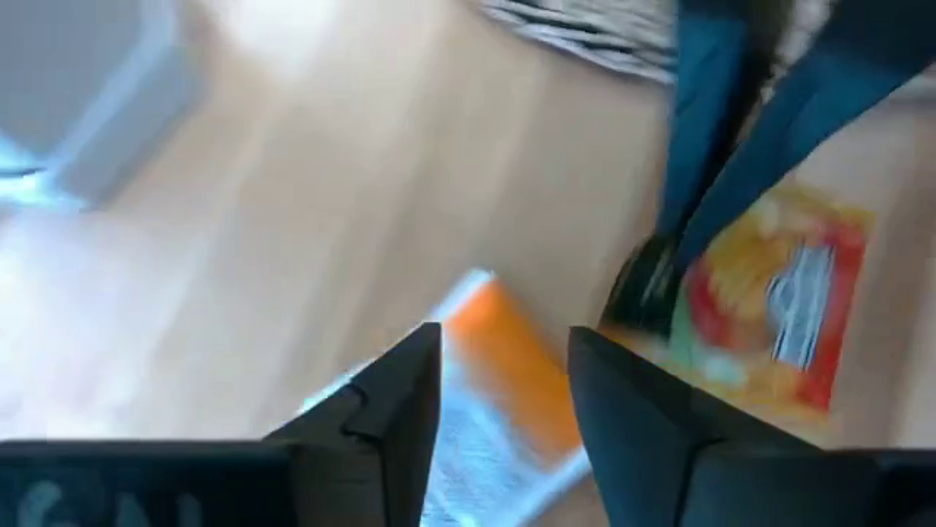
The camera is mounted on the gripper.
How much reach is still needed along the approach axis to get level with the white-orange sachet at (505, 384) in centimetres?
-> 2.2 centimeters.
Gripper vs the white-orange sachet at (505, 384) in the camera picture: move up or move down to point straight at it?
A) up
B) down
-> B) down
